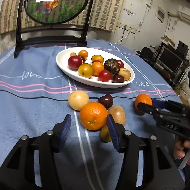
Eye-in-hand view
lens-to-dark plum at column 105, row 101 distance: 176 millimeters
the pale yellow fruit at column 78, row 100 camera range: 151 millimeters
point column 75, row 51 or the tan fruit at column 117, row 115 in front: The tan fruit at column 117, row 115
depth at point column 77, row 107: 154 millimeters
point column 33, row 98 or point column 143, row 89 in front: Point column 33, row 98
